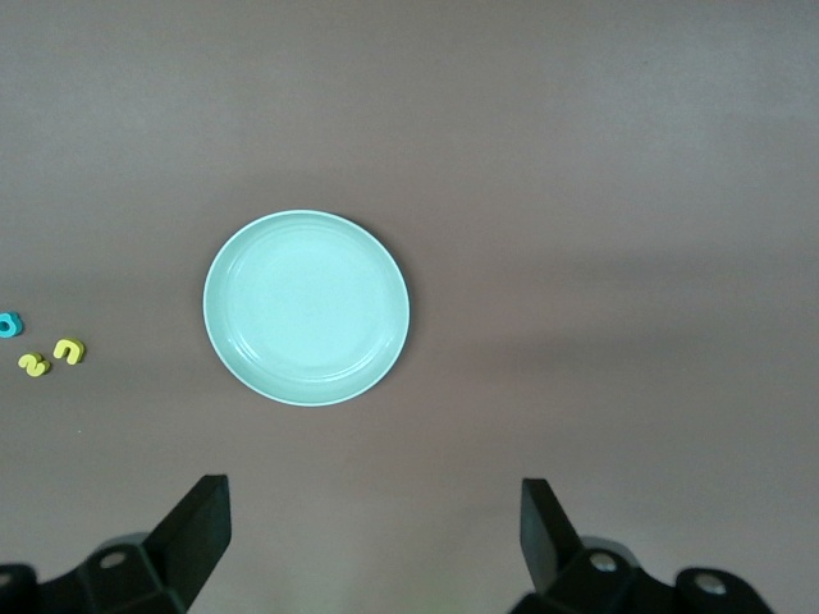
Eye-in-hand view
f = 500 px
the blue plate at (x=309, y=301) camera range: 50.0 centimeters.
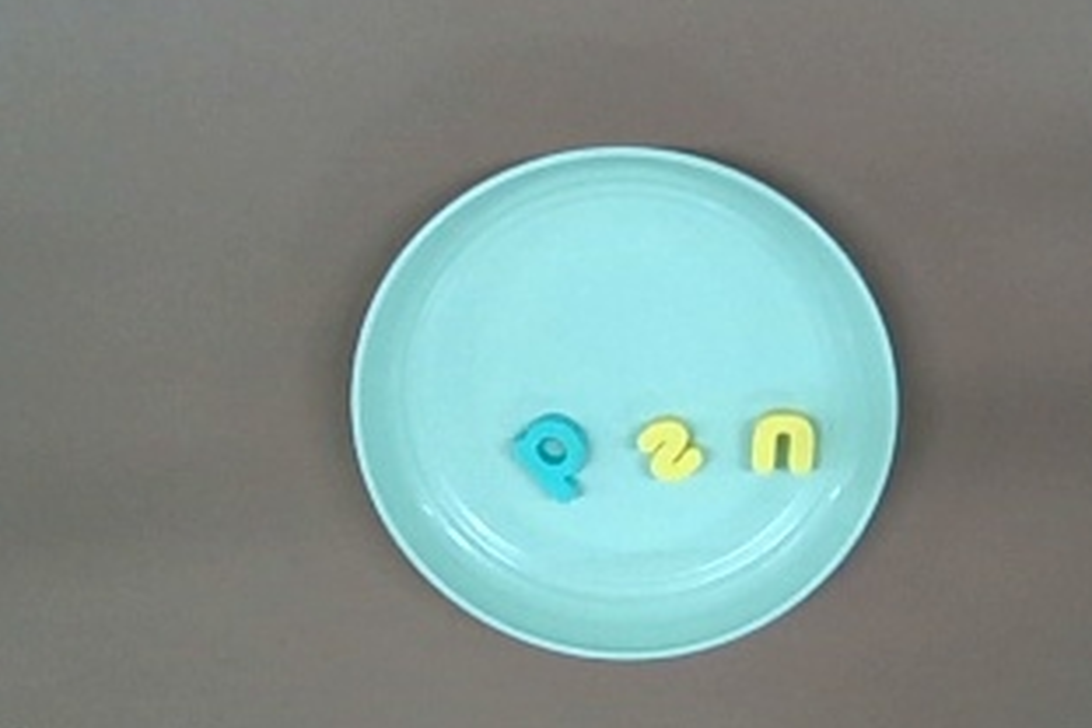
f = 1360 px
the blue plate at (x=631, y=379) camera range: 51.2 centimeters.
